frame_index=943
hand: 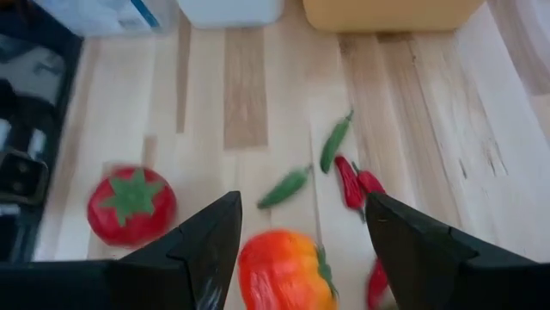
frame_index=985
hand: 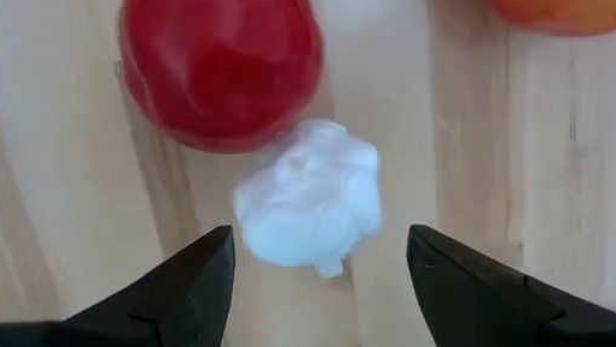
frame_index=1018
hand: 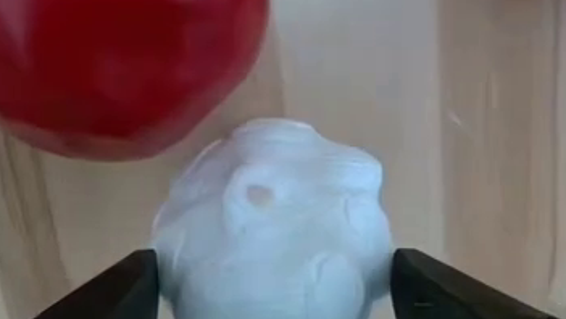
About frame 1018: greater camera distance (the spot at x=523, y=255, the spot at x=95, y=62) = the spot at x=523, y=255
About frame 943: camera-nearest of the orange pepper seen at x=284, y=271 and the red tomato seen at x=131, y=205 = the orange pepper
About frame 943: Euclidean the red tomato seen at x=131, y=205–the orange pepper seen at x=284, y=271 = 0.126 m
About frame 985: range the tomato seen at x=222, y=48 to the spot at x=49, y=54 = 0.094 m
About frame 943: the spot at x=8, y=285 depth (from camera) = 0.036 m
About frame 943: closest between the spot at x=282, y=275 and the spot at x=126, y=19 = the spot at x=282, y=275
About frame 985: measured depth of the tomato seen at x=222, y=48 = 0.107 m
